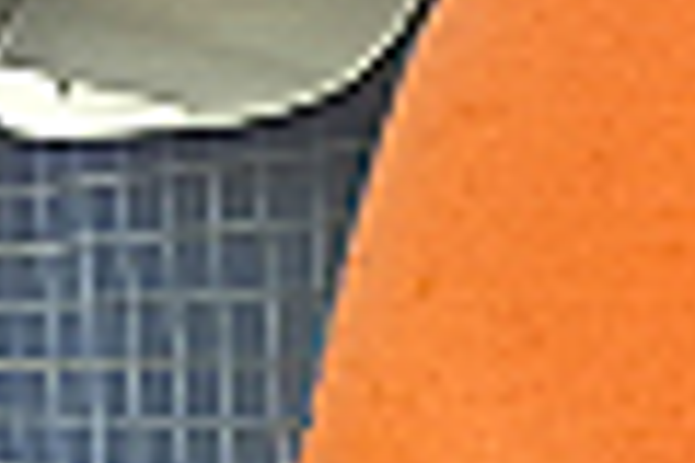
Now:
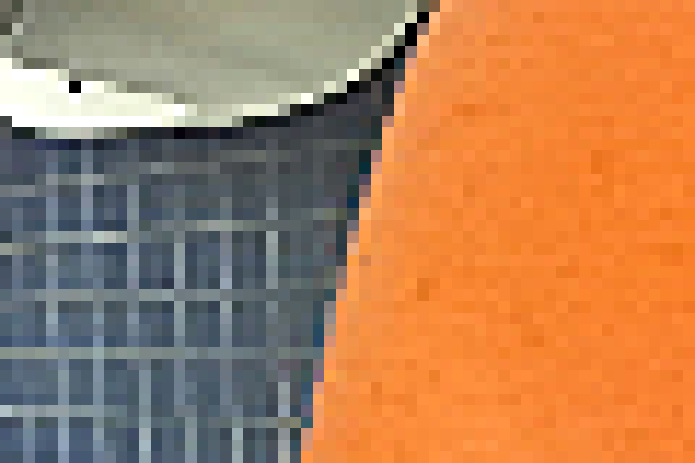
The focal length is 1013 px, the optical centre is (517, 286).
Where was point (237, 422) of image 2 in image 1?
[234, 425]
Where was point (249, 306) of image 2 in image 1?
[247, 309]
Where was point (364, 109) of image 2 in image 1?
[362, 110]
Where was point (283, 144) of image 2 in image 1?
[279, 145]
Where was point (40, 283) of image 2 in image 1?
[32, 286]
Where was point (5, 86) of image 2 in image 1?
out of view
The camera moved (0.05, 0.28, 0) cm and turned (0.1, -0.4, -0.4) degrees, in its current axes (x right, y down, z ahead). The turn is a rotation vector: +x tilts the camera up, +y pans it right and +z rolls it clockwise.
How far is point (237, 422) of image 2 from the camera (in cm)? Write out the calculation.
Same point in image 1: (234, 425)
Lens distortion: small
With the camera's turn undone = (234, 425) rotated by (-0.1, 0.4, 0.4) degrees = (241, 425)
Disparity in x = 241 - 237 = 4 px, too small to triangulate
Depth by eye ≈ 80.1 cm
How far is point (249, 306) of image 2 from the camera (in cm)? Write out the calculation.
Same point in image 1: (247, 309)
Lens distortion: small
With the camera's turn undone = (247, 309) rotated by (-0.1, 0.4, 0.4) degrees = (254, 309)
Disparity in x = 254 - 249 = 5 px, too small to triangulate
Depth by eye ≈ 78.8 cm
